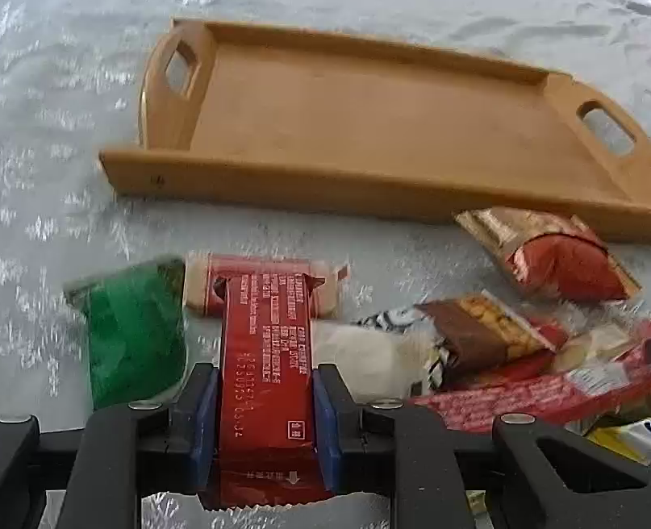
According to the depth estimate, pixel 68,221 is twenty-seven centimetres from the camera.
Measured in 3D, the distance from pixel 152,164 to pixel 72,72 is eighteen centimetres.
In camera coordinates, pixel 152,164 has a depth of twenty-nine centimetres.
